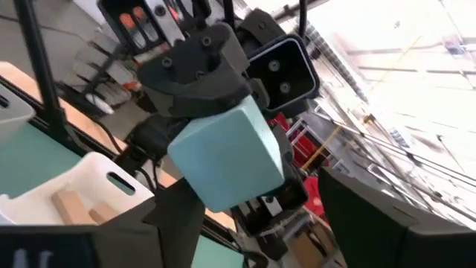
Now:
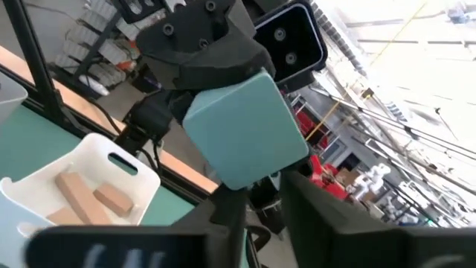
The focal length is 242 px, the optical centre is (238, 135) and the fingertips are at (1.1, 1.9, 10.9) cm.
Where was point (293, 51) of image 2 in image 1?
[287, 81]
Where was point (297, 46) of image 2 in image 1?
[290, 76]
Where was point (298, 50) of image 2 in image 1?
[292, 80]
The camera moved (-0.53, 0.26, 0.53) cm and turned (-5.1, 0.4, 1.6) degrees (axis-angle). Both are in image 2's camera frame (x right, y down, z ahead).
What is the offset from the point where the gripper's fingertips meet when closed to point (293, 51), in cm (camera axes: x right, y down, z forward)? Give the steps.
Same point in image 1: (287, 81)
Lens distortion: small
Corrected for the turn = (287, 81) rotated by (5.1, -0.4, -1.6) degrees = (285, 57)
Parallax in x = 285 - 293 = -8 px, too small to triangulate
Depth: about 16.2 cm
Right of the camera = (x - centre x) * depth / focal length = (293 - 238) * 16.2 / 242 = 3.7 cm
Down from the camera = (y - centre y) * depth / focal length = (51 - 135) * 16.2 / 242 = -5.6 cm
From the fingertips = (right, down, depth) - fingertips = (3.7, -5.6, 16.2) - (1.1, 1.9, 10.9) = (2.6, -7.5, 5.3) cm
Between the fingers? no
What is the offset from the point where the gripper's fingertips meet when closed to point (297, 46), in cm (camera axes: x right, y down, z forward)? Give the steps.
Same point in image 1: (290, 76)
Lens distortion: small
Corrected for the turn = (290, 76) rotated by (5.1, -0.4, -1.6) degrees = (288, 51)
Parallax in x = 288 - 297 = -9 px, too small to triangulate
Depth: about 16.1 cm
Right of the camera = (x - centre x) * depth / focal length = (297 - 238) * 16.1 / 242 = 3.9 cm
Down from the camera = (y - centre y) * depth / focal length = (46 - 135) * 16.1 / 242 = -5.9 cm
From the fingertips = (right, down, depth) - fingertips = (3.9, -5.9, 16.1) - (1.1, 1.9, 10.9) = (2.8, -7.8, 5.2) cm
Between the fingers? no
